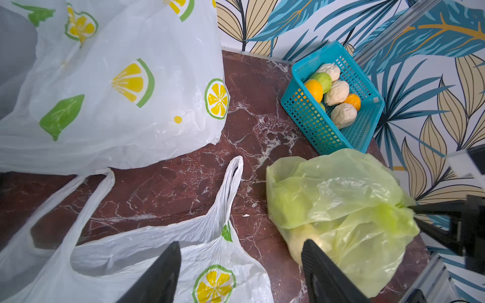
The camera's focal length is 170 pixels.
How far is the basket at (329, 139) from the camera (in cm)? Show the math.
Physical size ~ 26.2 cm
Edges: (300, 60), (367, 147)
Size in pixels = sqrt((367 - 300)**2 + (147 - 60)**2) = 110 px
Distance = focal length * physical size / size in pixels = 170 * 26.2 / 110 = 40.5 cm
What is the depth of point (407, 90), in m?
0.622
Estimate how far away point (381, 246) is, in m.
0.255
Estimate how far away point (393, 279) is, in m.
0.453
